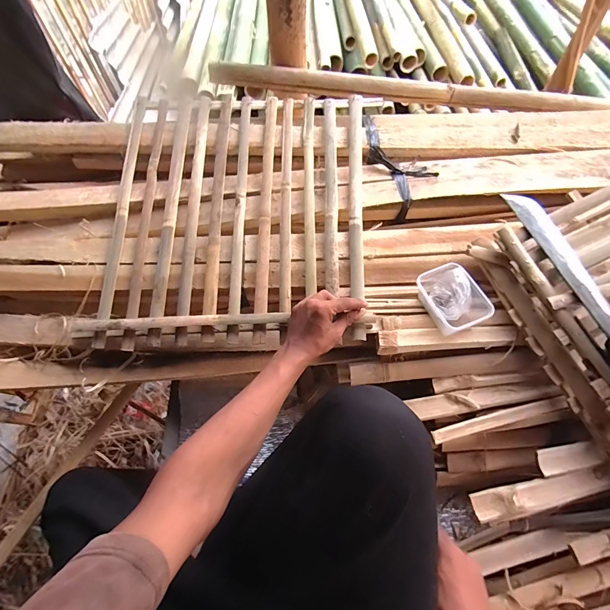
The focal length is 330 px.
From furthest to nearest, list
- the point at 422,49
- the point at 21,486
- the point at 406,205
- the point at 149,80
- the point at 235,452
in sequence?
the point at 149,80
the point at 422,49
the point at 21,486
the point at 406,205
the point at 235,452

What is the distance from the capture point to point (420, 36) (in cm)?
154.9

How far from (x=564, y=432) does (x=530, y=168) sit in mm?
475

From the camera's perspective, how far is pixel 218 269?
577mm

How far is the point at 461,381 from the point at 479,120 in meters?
0.549

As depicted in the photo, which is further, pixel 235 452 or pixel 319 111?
pixel 319 111

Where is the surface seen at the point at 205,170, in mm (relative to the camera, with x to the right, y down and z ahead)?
(-188, -252, 625)

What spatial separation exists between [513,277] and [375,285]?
213mm

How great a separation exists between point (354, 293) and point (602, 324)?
346mm

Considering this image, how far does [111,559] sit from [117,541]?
1.5cm

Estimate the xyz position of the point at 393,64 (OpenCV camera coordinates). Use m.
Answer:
(0.393, -1.072, 1.480)

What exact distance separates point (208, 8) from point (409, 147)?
6.587 ft

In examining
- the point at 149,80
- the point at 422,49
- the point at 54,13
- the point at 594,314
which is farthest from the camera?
the point at 149,80

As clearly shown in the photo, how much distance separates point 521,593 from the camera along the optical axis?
0.458 meters

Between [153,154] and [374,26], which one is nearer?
[153,154]

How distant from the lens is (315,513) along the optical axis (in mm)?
299

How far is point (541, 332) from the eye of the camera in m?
0.501

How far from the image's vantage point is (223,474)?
13.43 inches

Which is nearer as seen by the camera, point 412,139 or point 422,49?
point 412,139

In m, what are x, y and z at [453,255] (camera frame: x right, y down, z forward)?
(0.255, -0.085, 0.570)

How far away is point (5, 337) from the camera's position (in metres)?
0.564

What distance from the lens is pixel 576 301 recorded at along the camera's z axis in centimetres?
47.8

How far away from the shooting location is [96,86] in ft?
4.588
